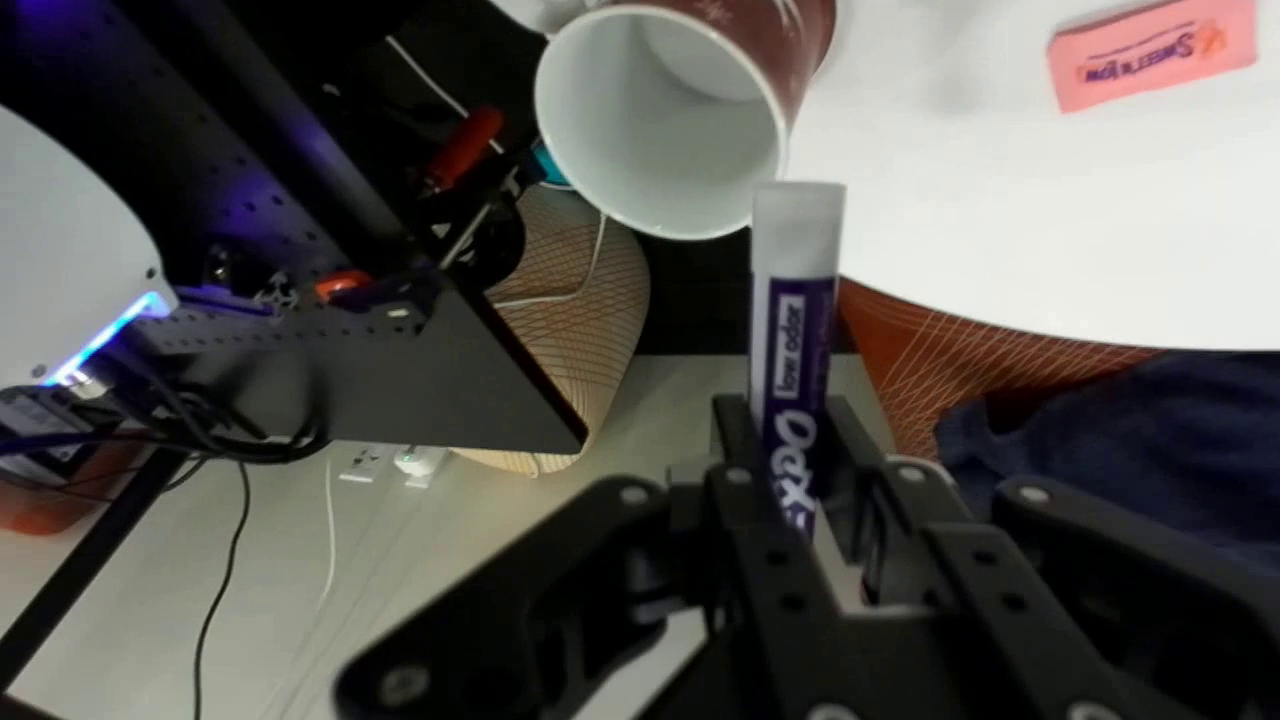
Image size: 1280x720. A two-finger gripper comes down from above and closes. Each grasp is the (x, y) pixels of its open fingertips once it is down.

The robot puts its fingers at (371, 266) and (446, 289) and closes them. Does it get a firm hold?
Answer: No

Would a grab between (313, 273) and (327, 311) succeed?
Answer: No

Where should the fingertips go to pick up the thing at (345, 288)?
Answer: [[377, 250], [437, 304]]

